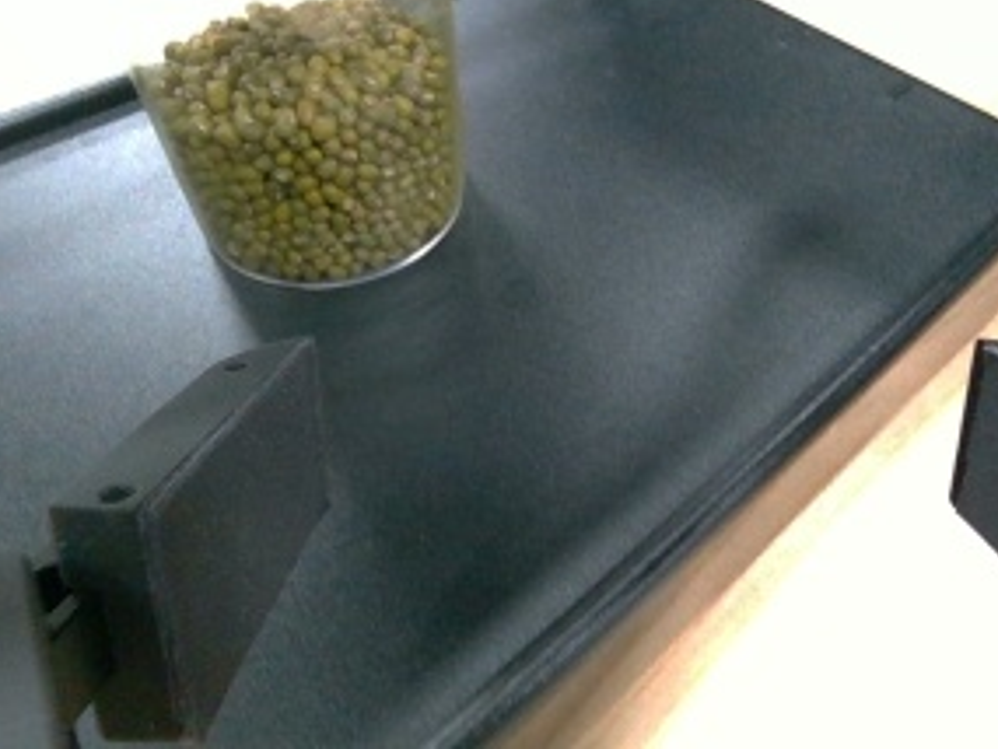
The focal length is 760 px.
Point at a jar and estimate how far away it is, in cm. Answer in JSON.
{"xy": [288, 1], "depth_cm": 12.3}
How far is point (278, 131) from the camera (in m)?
0.140
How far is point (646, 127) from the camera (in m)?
0.211
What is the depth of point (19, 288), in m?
0.170
